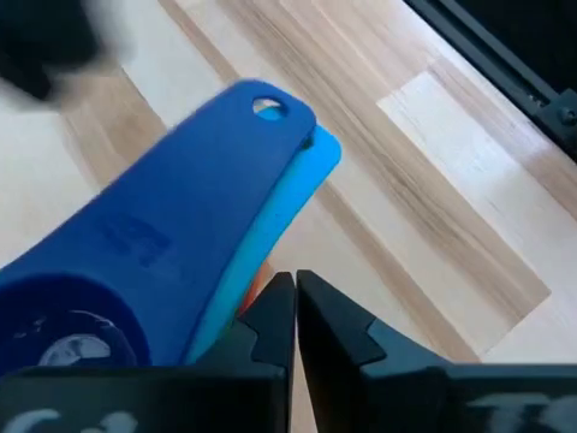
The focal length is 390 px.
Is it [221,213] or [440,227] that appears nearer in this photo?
[221,213]

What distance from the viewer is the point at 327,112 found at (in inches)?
7.47

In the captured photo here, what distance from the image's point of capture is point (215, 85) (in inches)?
7.55

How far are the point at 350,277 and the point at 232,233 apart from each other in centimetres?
6.0

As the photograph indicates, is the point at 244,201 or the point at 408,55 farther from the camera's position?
the point at 408,55

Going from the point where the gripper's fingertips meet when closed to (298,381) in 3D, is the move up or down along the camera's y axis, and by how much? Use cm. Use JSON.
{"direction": "down", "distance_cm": 4.6}

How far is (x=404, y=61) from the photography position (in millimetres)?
202

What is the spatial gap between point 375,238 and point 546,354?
0.081m

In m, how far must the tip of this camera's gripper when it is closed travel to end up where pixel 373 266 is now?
0.068

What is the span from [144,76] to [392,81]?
0.406 ft

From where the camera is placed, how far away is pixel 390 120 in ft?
0.627

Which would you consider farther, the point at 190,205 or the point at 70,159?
the point at 70,159

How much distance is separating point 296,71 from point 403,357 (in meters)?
0.165

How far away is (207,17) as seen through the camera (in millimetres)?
209

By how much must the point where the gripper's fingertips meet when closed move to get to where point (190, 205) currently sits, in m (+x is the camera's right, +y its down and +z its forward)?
(-0.034, -0.023, 0.020)

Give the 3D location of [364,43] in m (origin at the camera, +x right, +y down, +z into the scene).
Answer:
(0.039, -0.089, 0.204)

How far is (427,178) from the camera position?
0.601 feet

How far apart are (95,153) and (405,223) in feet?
0.469

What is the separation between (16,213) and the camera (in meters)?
0.160

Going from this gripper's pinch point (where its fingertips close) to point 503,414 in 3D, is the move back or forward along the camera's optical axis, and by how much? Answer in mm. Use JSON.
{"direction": "back", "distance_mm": 72}

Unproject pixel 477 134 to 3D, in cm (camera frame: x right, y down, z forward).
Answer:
(9.0, -3.9, 19.2)

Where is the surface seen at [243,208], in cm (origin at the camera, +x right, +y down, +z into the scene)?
(-1.6, -0.3, 13.5)

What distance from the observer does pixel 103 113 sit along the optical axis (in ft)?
0.589

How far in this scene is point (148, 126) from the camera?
179 millimetres

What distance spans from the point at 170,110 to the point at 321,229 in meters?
0.092
